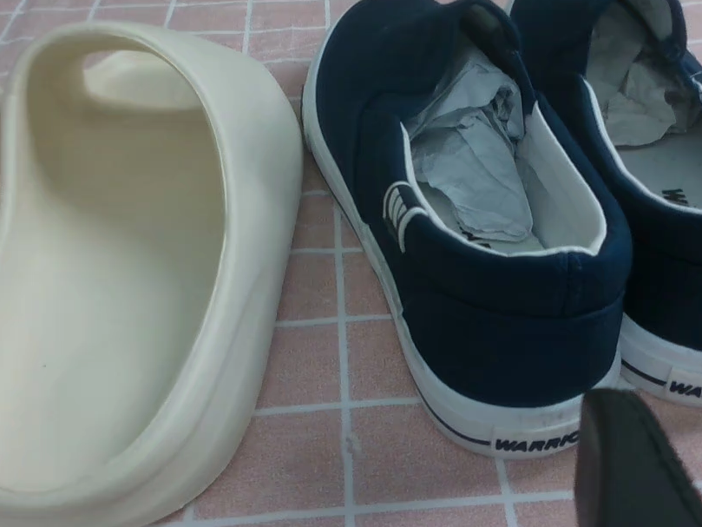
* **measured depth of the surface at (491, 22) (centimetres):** 28.1
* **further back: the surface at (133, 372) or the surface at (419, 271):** surface at (133, 372)
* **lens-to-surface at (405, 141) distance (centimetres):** 25.8
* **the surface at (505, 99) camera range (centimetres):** 29.4
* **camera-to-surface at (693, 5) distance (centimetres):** 48.9
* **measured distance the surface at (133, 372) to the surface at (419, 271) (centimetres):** 11.6
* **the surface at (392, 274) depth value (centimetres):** 26.7
